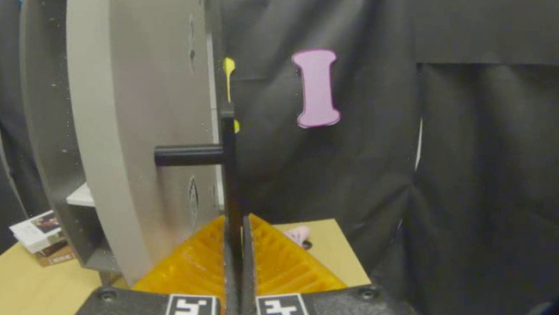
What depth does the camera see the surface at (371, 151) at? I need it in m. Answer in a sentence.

The distance between the lens and the surface at (371, 151) is 1.000 meters.

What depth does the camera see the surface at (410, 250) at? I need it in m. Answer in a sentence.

The distance between the lens and the surface at (410, 250) is 1.124 meters.

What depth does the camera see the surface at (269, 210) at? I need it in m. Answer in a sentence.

The distance between the lens and the surface at (269, 210) is 1.014 meters.

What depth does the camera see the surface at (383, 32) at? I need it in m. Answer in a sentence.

The distance between the lens and the surface at (383, 32) is 0.856 meters.

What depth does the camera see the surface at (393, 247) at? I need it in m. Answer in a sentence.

The distance between the lens and the surface at (393, 247) is 1.201 meters.

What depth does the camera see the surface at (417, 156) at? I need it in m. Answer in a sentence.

The distance between the lens and the surface at (417, 156) is 1.063 meters.

